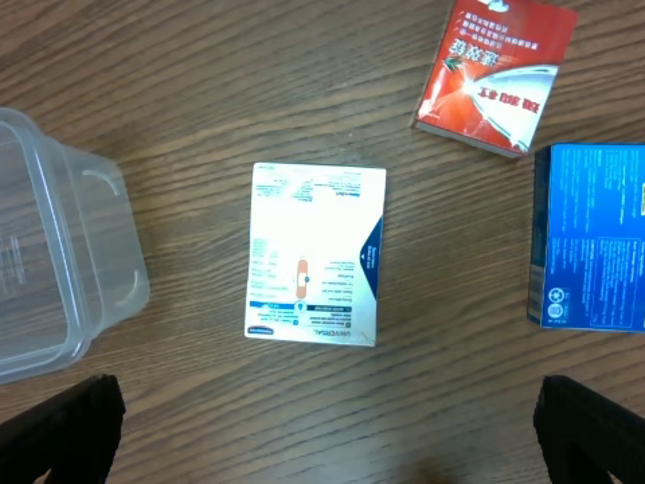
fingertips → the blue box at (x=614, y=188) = 10 inches
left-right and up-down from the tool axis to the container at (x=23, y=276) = left 9 inches, then down 3 inches
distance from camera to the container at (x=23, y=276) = 13 inches
